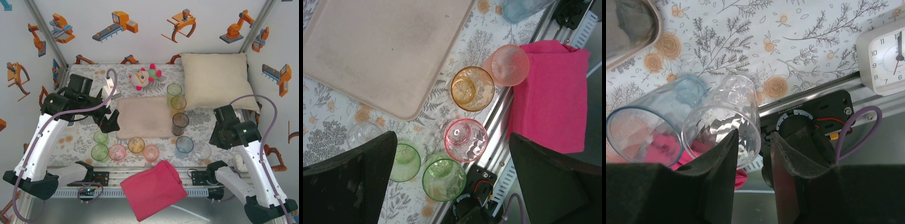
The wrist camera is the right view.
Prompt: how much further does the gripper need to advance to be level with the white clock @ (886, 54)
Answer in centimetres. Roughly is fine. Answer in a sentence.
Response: Looking down the gripper's axis, the fingertips are behind the white clock @ (886, 54) by 14 cm.

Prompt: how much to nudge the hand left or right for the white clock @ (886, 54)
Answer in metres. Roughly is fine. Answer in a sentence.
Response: The side offset from the fingertips to the white clock @ (886, 54) works out to 0.18 m to the right.

